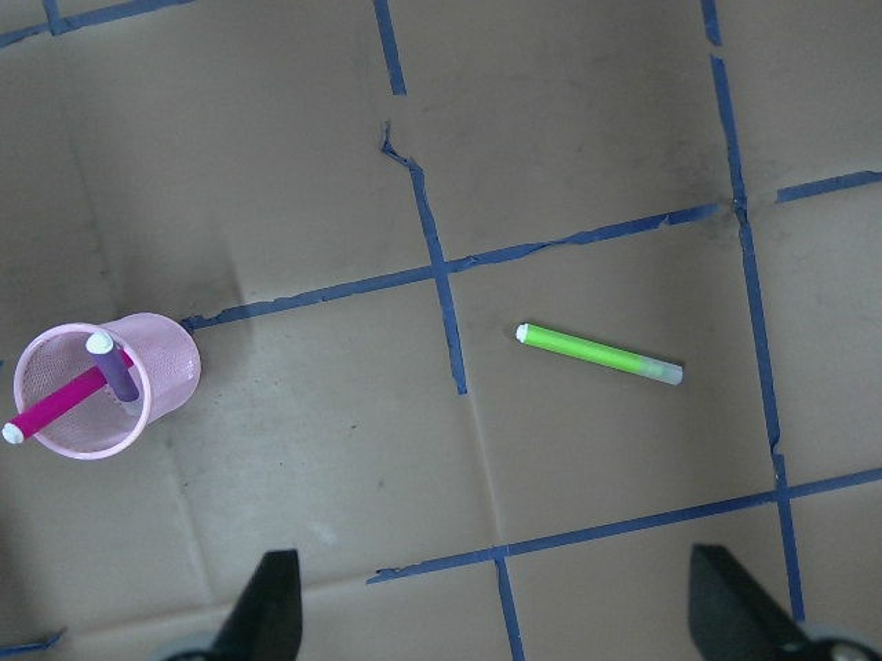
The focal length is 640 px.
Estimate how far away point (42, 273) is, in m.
0.500
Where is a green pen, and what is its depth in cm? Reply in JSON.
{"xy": [534, 336], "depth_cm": 49.5}
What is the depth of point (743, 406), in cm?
51.5
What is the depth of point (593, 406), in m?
0.514
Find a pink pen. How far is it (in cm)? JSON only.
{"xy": [90, 382], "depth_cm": 43.4}
